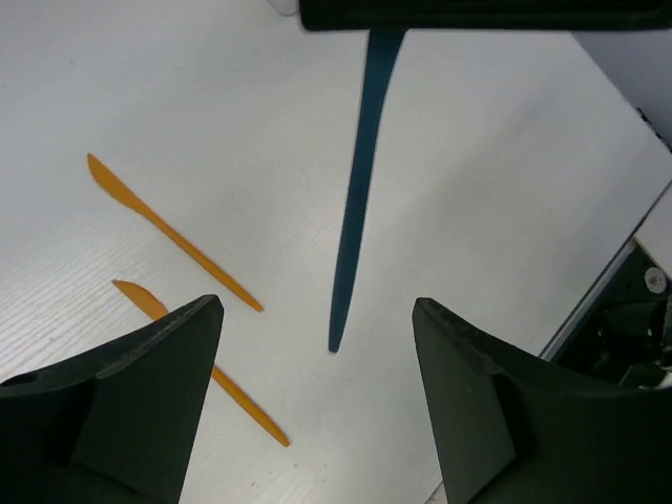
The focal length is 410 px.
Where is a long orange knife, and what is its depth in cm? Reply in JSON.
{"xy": [108, 181], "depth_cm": 32.9}
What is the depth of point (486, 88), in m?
0.448
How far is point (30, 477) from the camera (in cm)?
6.1
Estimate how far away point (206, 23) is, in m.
0.376
